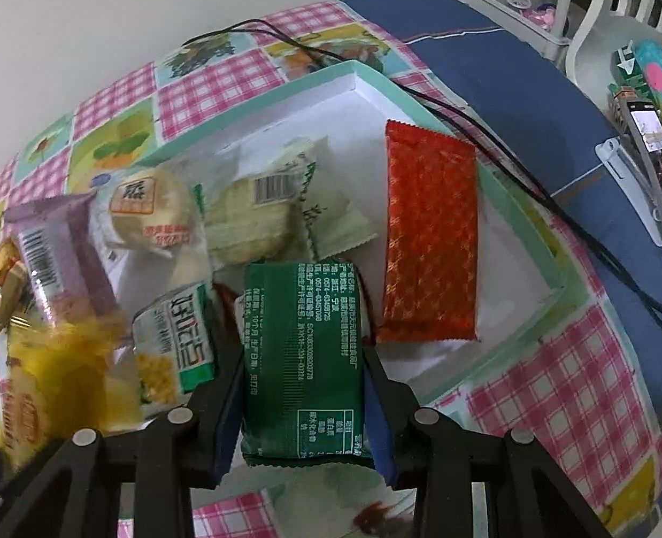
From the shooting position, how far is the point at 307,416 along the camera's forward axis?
9.9 cm

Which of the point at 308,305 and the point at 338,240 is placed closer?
the point at 308,305

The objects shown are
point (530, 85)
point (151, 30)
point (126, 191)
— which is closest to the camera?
point (126, 191)

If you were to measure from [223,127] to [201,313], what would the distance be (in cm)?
15.2

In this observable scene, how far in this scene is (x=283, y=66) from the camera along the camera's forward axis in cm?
27.9

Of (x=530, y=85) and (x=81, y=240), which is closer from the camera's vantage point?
(x=81, y=240)

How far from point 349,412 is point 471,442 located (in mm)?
41

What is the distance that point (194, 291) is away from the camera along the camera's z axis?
0.170 m

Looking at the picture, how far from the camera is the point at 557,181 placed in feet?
0.704

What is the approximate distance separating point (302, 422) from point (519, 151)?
0.254 metres

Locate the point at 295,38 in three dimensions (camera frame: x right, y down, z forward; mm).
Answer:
(-34, -262, 306)

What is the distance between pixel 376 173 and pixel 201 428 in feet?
0.641

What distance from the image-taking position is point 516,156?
0.737ft

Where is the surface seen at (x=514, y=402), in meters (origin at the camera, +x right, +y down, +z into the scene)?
(0.109, 0.077, 0.159)

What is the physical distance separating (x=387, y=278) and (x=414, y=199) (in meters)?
0.045

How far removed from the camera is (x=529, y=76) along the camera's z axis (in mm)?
269

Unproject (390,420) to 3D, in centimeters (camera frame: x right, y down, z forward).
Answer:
(1.7, 4.0, 8.1)

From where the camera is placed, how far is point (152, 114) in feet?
0.897

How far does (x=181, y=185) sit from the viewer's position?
19.3 centimetres

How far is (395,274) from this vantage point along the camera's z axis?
16.2 cm

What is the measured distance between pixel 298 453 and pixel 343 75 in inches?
10.55

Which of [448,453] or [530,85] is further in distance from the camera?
[530,85]

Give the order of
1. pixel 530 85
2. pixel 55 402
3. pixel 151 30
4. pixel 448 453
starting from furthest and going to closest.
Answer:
pixel 151 30 > pixel 530 85 > pixel 55 402 > pixel 448 453
